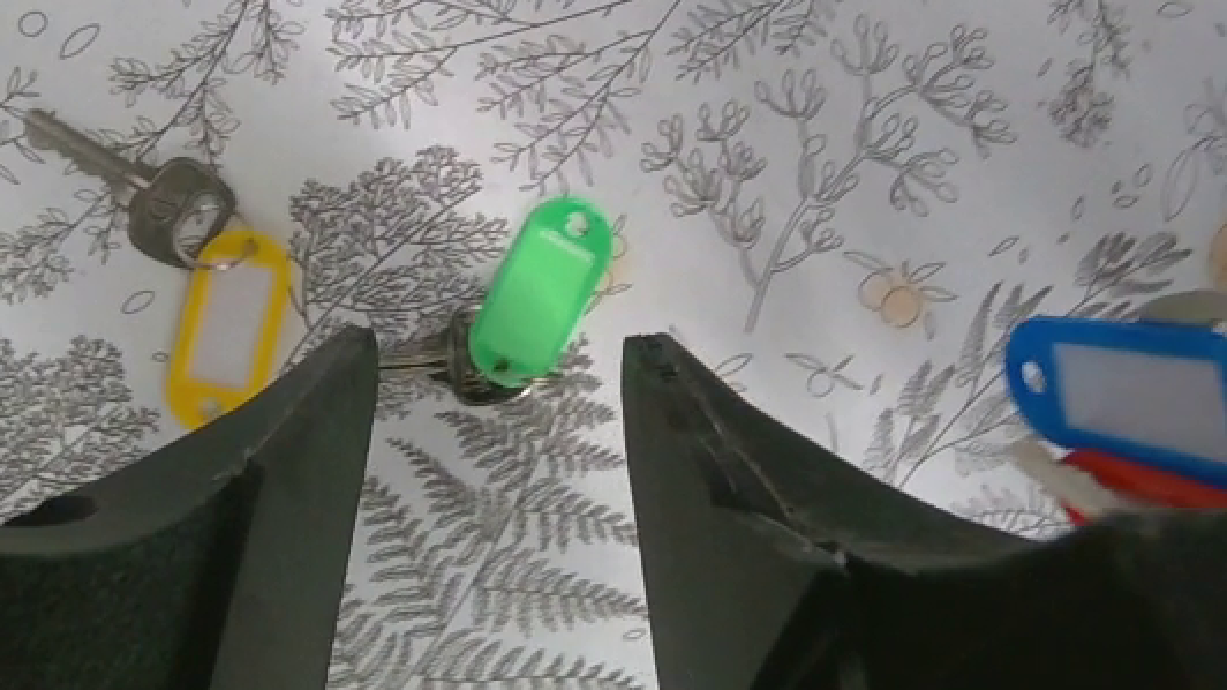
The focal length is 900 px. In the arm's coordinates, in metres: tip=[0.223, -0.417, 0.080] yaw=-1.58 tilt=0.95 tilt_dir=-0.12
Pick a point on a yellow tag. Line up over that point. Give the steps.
Yellow tag: at (222, 358)
Going straight down, the gripper lands at: (457, 338)
Offset right in the picture ≈ -0.055 m
Offset up in the picture ≈ -0.005 m
Picture right, in the arm's axes = (cos(yaw), sin(yaw)) = (cos(-1.58), sin(-1.58)) = (-0.009, -1.000)
Picture up, in the arm's axes = (-sin(yaw), cos(yaw)) = (1.000, -0.009)
Move = offset right × picture right + offset up × picture up = -0.055 × (-0.009, -1.000) + (-0.005) × (1.000, -0.009) = (-0.005, 0.055) m
New position = tip + move = (0.223, -0.417) + (-0.005, 0.055) = (0.218, -0.362) m
Length of the move = √((-0.005)² + 0.055²) = 0.055 m
Already lined up (within 0.02 m)? 0.055 ≥ 0.02, so no
